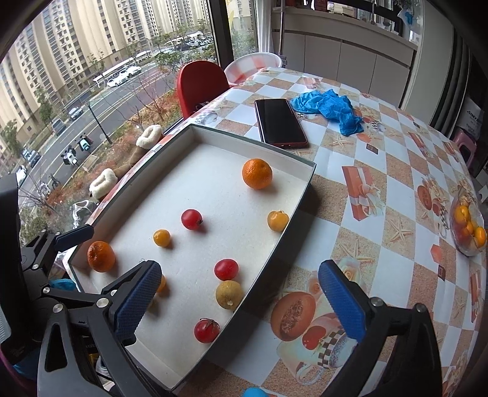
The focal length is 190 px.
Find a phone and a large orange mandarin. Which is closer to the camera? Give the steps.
Phone: pixel (280, 129), depth ~ 29.5 cm
Large orange mandarin: pixel (256, 171), depth ~ 21.5 cm
Comparison: 21.5 < 29.5
Answer: large orange mandarin
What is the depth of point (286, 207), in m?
0.22
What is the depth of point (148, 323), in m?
0.16
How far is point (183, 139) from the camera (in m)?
0.28
